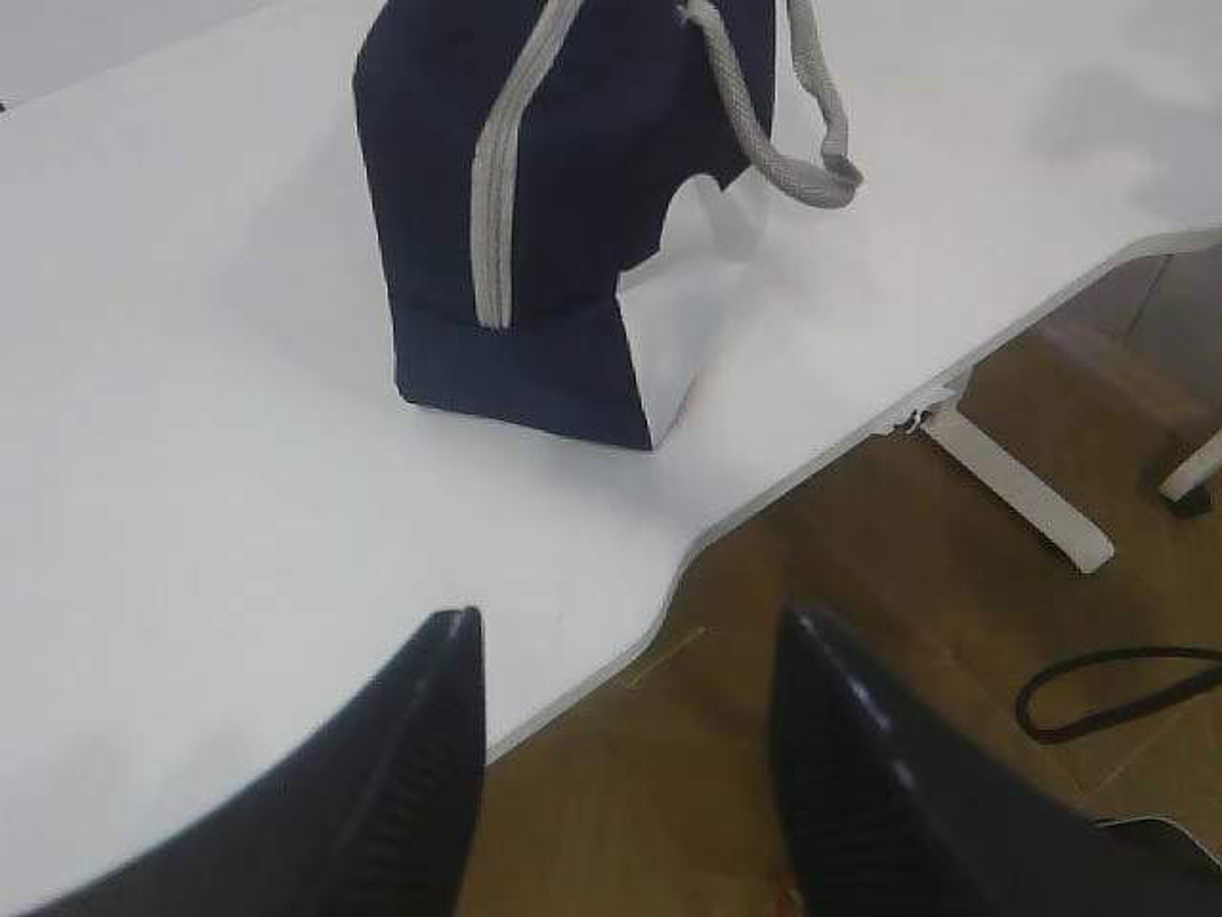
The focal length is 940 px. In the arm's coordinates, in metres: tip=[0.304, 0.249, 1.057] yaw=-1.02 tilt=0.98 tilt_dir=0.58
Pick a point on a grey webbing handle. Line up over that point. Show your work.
Grey webbing handle: pixel (821, 186)
Where the gripper would land: below the picture
Error right in the picture ≈ 0.077 m
Error up in the picture ≈ 0.269 m
Picture right, in the arm's axes = (cos(yaw), sin(yaw)) = (cos(-1.02), sin(-1.02)) = (0.523, -0.852)
Picture up, in the arm's axes = (-sin(yaw), cos(yaw)) = (0.852, 0.523)
Move = error right × picture right + error up × picture up = 0.077 × (0.523, -0.852) + 0.269 × (0.852, 0.523) = (0.269, 0.075) m
Target = tip + move = (0.304, 0.249) + (0.269, 0.075) = (0.573, 0.324) m
Distance to move = √(0.269² + 0.075²) = 0.279 m
Lined up already (within 0.02 m)? 0.279 ≥ 0.02, so no
